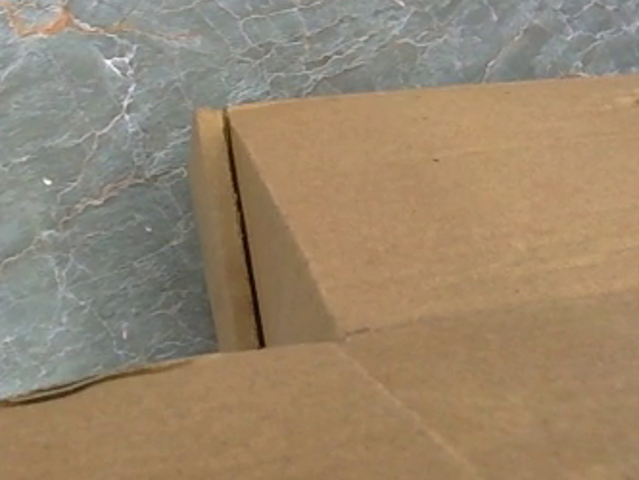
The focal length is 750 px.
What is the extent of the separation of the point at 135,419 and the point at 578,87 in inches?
5.54

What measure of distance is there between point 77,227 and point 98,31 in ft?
0.18

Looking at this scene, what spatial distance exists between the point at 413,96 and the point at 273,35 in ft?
0.24

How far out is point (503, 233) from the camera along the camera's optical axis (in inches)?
4.58

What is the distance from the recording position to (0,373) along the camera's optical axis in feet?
0.61

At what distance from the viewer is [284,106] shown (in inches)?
6.62

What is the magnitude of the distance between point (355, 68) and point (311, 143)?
0.292 feet

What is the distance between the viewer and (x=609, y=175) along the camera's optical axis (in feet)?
0.44

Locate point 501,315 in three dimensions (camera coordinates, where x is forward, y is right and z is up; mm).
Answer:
(94, 23, -10)

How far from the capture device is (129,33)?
215 mm

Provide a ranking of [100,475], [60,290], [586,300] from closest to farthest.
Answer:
[100,475] → [586,300] → [60,290]

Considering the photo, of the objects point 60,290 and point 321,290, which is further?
point 60,290

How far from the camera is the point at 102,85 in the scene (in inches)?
8.23

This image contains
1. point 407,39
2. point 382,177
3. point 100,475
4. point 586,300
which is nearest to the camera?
point 100,475

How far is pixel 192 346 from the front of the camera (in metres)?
0.20

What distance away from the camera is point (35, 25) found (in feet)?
0.68

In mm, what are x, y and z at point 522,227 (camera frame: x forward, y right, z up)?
(117, 31, 2)

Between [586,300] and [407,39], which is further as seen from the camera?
[407,39]

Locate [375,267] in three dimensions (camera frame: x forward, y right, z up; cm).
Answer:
(10.7, 0.8, -0.4)

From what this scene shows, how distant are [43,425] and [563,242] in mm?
79

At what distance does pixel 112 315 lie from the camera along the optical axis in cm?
19.6

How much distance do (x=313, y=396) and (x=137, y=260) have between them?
0.452 feet

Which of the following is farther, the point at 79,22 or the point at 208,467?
the point at 79,22
